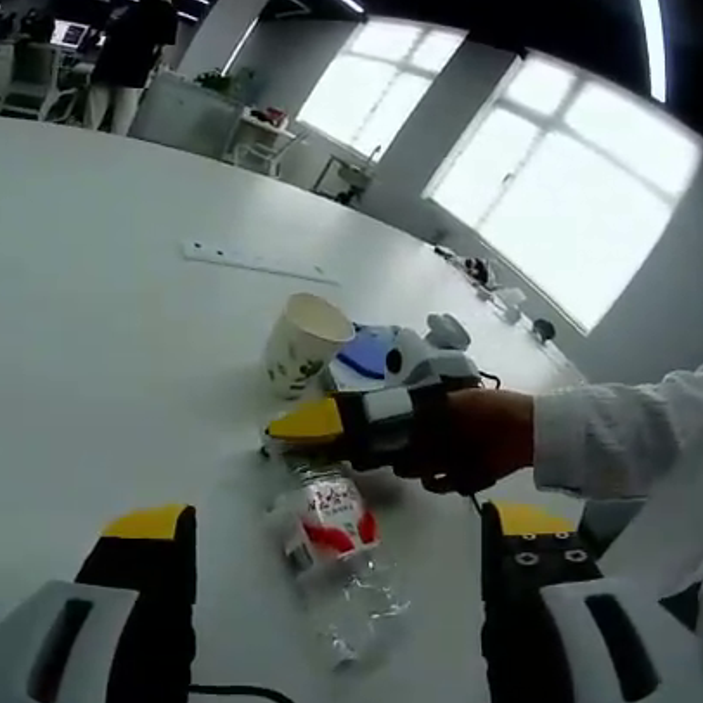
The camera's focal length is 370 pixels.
Input: Please work out how wide the paper cup @ 298,355 is.
Output: It measures about 5.4 cm.
Input: What does the paper cup @ 298,355 measure lengthwise?
Output: About 9.1 cm, I think.
Input: How far into the scene is the paper cup @ 298,355, counting from the camera?
Output: Estimated at 30.4 cm.
Input: Which is further off, the white sleeve @ 606,438 or the white power strip @ 198,251?
Output: The white power strip is the more distant one.
Input: Need depth of the plastic bottle @ 324,525 from the camera.
Output: The plastic bottle @ 324,525 sits about 18.9 cm away.
